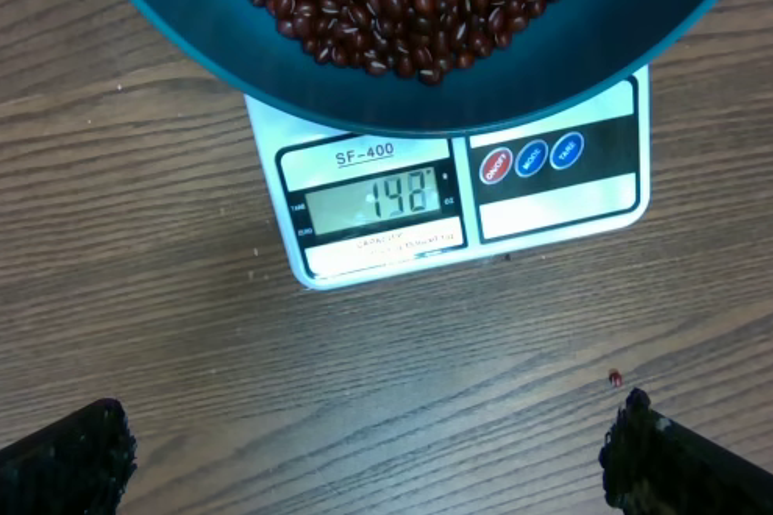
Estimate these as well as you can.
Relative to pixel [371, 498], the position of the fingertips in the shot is higher.
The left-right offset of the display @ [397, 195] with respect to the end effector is 0.7 cm right.
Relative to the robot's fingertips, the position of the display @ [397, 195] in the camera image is higher.
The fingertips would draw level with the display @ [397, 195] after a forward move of 12.3 cm.
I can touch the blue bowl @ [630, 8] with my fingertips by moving 6.8 cm right, 7.1 cm up and 8.1 cm forward.
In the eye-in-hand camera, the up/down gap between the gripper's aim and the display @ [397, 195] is 0.2 cm up.
